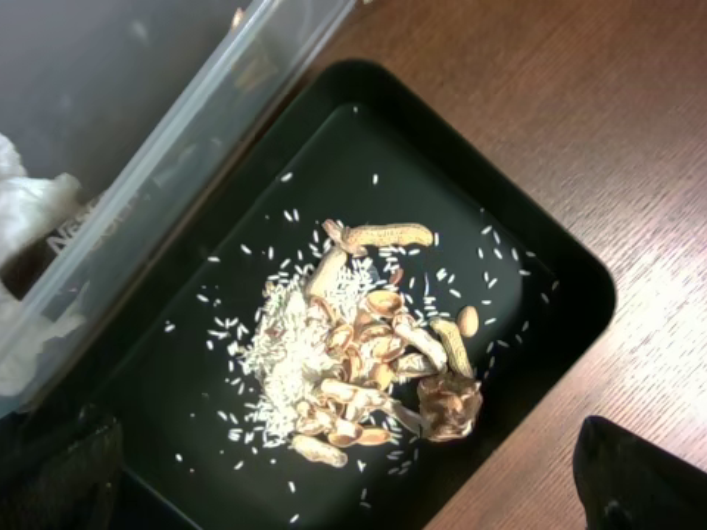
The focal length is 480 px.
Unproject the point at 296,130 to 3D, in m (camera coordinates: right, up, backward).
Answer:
(-0.031, 0.074, -0.263)

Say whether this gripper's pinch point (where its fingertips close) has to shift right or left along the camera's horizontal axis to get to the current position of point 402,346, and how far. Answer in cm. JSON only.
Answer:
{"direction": "right", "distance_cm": 3.0}

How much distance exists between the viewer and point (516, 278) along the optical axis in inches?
10.73

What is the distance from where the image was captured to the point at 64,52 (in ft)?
0.89

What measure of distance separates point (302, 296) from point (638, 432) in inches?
8.29

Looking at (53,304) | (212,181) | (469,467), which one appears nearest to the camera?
(53,304)

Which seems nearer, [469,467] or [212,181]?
[469,467]

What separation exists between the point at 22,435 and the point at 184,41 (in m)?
0.24

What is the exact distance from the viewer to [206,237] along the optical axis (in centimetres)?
26.6

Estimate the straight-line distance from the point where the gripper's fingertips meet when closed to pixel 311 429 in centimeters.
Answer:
18.8

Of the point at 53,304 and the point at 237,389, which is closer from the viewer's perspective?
the point at 53,304

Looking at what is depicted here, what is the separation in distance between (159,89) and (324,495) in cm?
25.4

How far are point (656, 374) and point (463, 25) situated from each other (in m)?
0.23

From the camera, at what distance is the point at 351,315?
269mm

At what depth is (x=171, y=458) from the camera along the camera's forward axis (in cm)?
27.9

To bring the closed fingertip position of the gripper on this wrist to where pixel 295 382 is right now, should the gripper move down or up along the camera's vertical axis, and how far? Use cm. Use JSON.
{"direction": "down", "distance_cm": 3.0}

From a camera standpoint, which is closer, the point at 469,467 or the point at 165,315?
the point at 469,467

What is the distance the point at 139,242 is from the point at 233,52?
0.11 meters

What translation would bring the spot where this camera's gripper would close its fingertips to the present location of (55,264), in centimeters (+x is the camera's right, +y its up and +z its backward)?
(-10.8, 3.5, -7.8)

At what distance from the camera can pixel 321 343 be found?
262 millimetres

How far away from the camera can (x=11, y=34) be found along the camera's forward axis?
0.27 metres

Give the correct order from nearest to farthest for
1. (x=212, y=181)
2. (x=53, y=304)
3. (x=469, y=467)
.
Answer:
(x=53, y=304) < (x=469, y=467) < (x=212, y=181)

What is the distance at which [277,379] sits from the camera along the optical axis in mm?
266

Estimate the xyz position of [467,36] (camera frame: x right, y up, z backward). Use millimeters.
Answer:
(64, 129, -268)

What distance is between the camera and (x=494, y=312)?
273mm

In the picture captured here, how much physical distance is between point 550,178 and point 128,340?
10.14 inches

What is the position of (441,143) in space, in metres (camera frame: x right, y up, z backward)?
(0.045, 0.063, -0.249)
